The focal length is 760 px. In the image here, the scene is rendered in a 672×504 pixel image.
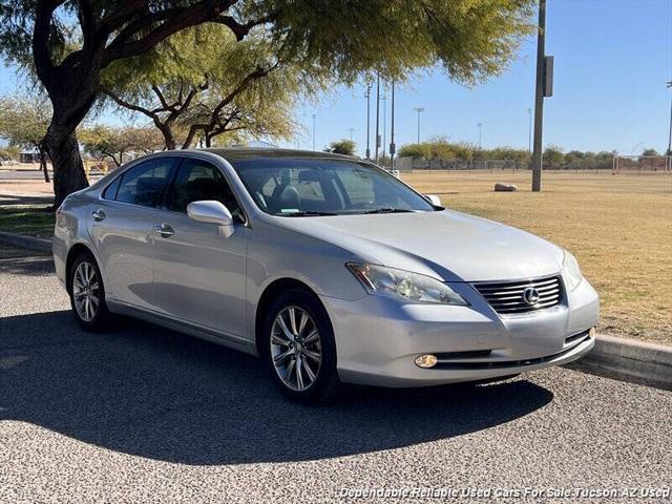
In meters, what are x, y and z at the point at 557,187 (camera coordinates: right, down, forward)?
(11.59, -3.39, 39.94)

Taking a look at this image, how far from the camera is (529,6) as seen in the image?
631 inches

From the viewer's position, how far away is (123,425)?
15.0ft

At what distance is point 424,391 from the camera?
528 centimetres

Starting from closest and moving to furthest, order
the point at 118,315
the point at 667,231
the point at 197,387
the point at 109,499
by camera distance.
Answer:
the point at 109,499
the point at 197,387
the point at 118,315
the point at 667,231

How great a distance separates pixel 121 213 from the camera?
257 inches

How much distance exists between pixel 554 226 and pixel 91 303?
1114 centimetres

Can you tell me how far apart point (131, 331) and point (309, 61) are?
11132mm

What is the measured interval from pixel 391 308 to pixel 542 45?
100ft

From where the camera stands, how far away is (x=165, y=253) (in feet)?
19.4

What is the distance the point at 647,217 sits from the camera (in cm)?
1852

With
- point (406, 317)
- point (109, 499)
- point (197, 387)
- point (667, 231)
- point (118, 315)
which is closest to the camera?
point (109, 499)

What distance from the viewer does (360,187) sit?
19.9 ft

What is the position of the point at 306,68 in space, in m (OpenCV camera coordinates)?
(-0.71, -4.33, 18.00)

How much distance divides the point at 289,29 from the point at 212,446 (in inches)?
535

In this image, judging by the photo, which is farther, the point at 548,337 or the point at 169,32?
the point at 169,32

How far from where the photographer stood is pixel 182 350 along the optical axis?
253 inches

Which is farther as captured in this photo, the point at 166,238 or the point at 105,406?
the point at 166,238

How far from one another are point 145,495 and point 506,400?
251 centimetres

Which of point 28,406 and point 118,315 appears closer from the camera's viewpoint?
point 28,406

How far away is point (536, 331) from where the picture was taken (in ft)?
14.8

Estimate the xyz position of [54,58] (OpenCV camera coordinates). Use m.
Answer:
(-7.65, -5.25, 20.66)

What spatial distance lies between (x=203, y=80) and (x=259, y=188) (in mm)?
23567
